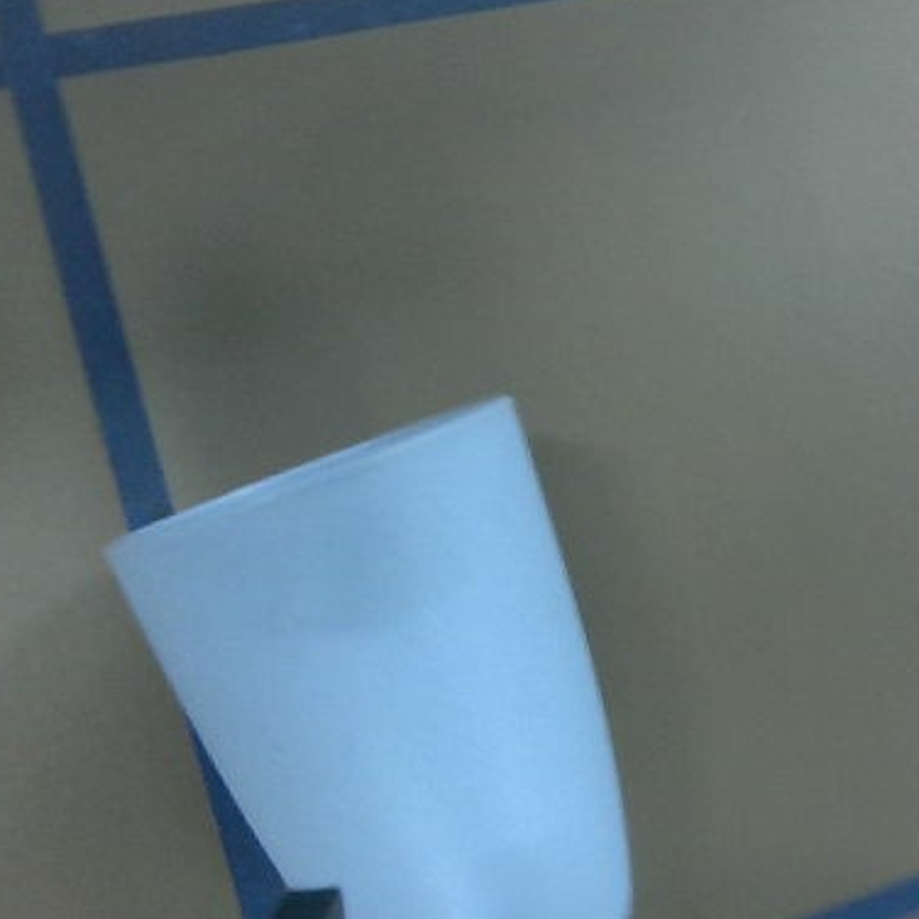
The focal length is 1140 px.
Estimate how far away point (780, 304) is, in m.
0.282
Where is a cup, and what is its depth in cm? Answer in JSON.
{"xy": [362, 629], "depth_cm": 18.4}
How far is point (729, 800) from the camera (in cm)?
27.3
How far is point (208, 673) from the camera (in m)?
0.189
